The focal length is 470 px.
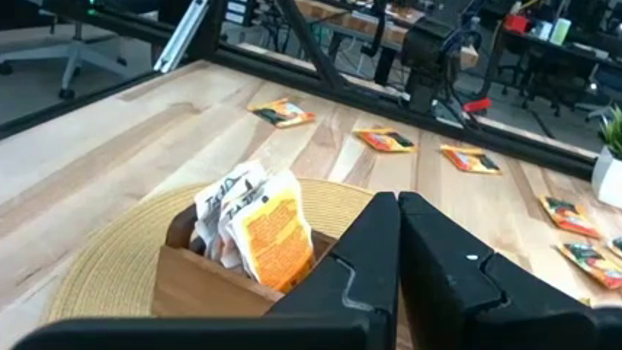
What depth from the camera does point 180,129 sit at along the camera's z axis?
1.761 ft

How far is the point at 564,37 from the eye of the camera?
3762 millimetres

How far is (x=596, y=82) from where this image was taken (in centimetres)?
382.3

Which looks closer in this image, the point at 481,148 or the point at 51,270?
the point at 51,270

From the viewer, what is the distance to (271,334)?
36 millimetres

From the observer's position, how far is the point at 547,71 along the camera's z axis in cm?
393.1

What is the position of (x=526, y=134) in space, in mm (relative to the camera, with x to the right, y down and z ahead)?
(380, -71, 792)

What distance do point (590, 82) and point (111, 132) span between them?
14.285 ft

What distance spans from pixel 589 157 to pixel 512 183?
0.229 metres

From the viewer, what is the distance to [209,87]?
67.2 centimetres

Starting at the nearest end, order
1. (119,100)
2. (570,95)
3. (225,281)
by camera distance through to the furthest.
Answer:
(225,281), (119,100), (570,95)

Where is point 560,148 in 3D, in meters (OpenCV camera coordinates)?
(0.423, -0.043, 0.760)

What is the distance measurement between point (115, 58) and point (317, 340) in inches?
122.50

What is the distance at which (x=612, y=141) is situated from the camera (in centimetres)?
62.6

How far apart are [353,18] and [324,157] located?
3.999 ft

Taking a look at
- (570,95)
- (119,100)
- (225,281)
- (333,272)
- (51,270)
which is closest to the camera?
(333,272)

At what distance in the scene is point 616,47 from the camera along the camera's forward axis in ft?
12.143

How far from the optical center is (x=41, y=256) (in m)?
0.328

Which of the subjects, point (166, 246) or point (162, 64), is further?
point (162, 64)

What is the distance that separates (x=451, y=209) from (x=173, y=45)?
465 millimetres

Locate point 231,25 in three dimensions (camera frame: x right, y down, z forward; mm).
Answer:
(-133, -255, 806)

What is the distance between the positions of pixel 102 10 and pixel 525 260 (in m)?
0.771

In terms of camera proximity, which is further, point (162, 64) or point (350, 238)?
point (162, 64)
